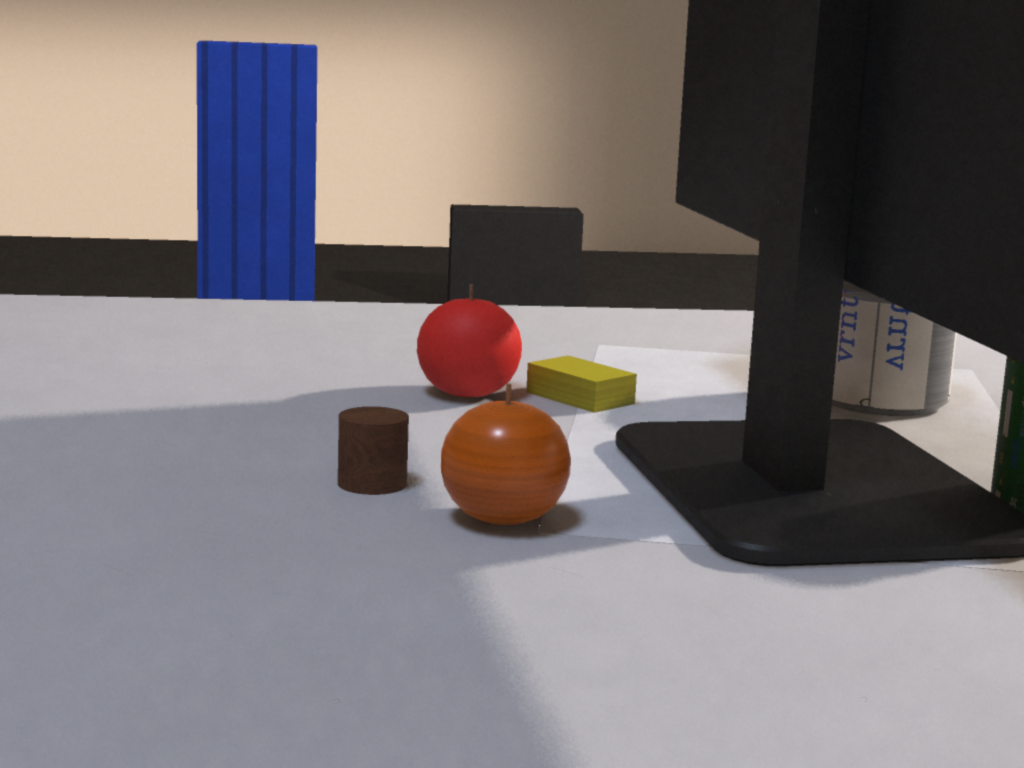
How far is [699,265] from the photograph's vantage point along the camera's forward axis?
5.250 metres

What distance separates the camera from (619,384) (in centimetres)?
102.2

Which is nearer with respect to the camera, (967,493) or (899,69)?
(899,69)

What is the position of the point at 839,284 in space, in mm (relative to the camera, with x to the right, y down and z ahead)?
(164, -50, 814)

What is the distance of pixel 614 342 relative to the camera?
121.3 centimetres

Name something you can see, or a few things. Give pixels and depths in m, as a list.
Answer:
- cylinder (373, 450): 0.829 m

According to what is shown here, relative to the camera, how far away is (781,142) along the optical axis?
827mm

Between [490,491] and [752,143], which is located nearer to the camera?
[490,491]

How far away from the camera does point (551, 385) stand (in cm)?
103.6

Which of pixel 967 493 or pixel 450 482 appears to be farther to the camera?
pixel 967 493

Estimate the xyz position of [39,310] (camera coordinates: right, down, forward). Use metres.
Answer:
(-0.359, -0.056, 1.237)

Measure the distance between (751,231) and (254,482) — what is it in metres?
0.322

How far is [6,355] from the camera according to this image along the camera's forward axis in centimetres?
109.3

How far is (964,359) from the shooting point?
120.7cm

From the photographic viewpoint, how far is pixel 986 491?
851mm

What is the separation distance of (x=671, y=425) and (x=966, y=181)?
0.982 feet

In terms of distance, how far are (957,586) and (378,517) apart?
276 mm

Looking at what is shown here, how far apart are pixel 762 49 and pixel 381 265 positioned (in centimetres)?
411.9
